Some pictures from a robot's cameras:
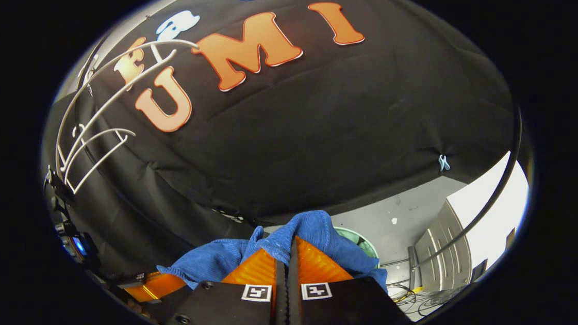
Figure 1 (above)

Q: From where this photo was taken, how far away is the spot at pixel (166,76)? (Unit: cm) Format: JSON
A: {"result_cm": 44.7}
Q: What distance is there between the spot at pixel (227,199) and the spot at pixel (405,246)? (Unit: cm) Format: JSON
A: {"result_cm": 117.8}
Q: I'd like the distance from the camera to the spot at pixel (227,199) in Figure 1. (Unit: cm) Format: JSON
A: {"result_cm": 94.5}
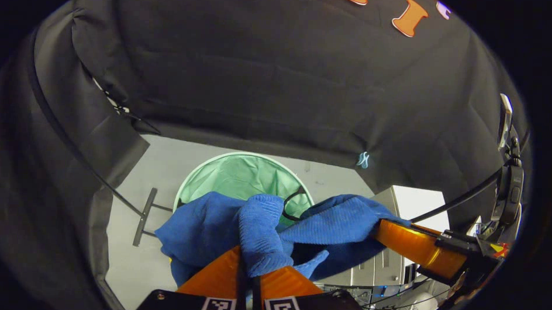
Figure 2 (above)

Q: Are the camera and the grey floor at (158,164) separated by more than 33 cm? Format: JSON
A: {"result": true}
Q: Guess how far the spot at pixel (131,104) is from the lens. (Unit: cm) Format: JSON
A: {"result_cm": 60.0}
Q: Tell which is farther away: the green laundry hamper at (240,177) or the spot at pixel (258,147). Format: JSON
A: {"result": "spot at pixel (258,147)"}
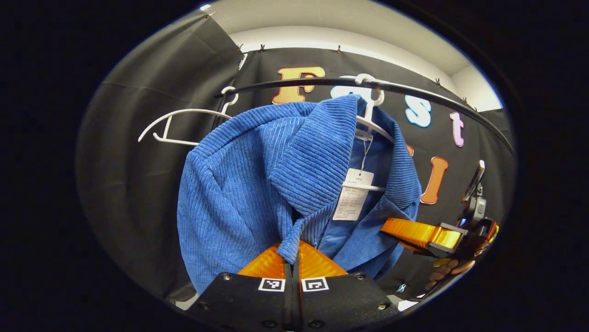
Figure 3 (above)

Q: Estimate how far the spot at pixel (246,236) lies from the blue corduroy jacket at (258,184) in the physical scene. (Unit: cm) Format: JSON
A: {"result_cm": 6.0}
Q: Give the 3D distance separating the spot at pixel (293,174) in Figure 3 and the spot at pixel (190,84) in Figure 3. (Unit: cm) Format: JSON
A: {"result_cm": 75.3}
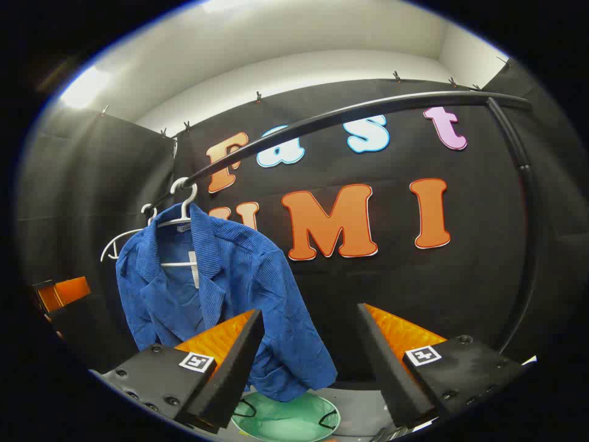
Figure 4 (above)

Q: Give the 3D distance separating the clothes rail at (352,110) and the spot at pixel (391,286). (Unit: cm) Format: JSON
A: {"result_cm": 74.0}
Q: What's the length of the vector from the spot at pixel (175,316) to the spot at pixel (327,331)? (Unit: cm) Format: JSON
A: {"result_cm": 69.3}
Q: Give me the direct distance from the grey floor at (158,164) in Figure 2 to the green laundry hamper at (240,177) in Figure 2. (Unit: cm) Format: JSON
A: {"result_cm": 43.3}
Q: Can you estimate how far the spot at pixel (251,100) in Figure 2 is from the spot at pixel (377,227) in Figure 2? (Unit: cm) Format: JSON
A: {"result_cm": 65.1}
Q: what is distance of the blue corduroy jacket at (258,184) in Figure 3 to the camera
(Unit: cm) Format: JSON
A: {"result_cm": 13.1}
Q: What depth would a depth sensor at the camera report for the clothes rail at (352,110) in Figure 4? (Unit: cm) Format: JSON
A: {"result_cm": 16.6}
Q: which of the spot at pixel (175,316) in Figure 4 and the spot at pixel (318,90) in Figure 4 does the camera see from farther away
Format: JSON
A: {"result": "spot at pixel (318,90) in Figure 4"}
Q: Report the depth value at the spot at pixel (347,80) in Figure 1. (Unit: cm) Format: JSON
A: {"result_cm": 57.9}
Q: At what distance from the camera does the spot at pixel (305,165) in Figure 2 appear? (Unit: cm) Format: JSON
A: {"result_cm": 105.3}
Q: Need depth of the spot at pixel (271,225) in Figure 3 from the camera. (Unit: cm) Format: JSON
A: {"result_cm": 12.9}
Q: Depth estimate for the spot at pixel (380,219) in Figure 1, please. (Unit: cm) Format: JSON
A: {"result_cm": 95.2}
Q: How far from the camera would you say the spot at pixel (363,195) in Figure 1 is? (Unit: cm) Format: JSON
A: {"result_cm": 102.1}
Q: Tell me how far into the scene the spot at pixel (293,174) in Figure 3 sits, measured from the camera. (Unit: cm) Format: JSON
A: {"result_cm": 11.1}
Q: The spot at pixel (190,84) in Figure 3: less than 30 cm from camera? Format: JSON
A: {"result": false}
